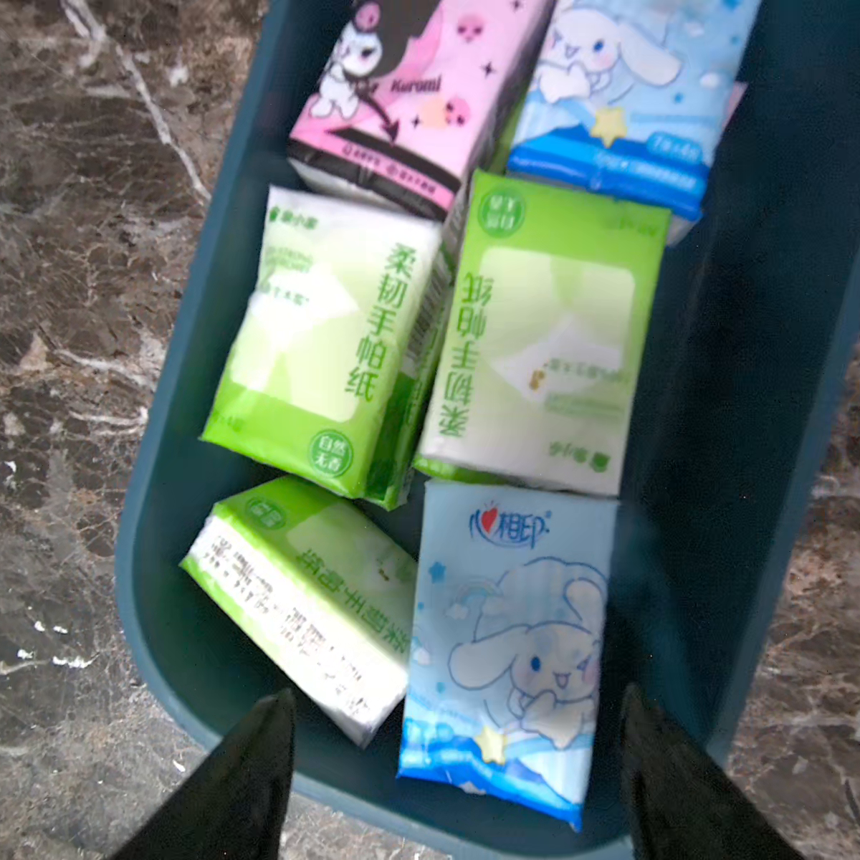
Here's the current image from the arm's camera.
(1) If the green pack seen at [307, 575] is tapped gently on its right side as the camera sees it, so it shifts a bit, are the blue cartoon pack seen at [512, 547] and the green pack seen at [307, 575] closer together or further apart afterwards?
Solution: further apart
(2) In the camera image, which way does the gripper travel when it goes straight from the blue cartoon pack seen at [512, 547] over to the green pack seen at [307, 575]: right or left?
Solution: left
